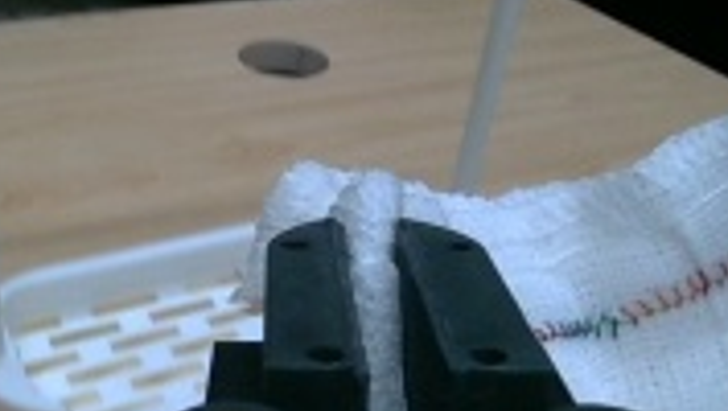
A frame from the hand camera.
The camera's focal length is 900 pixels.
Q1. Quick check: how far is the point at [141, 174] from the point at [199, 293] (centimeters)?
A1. About 9.8 cm.

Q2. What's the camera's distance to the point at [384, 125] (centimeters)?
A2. It's 44.3 cm away.

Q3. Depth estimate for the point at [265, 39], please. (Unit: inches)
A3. Approximately 20.2 in.

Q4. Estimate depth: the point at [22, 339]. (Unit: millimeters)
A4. 255 mm.

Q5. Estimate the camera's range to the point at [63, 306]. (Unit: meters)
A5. Maybe 0.269 m.

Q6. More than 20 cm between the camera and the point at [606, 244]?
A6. no

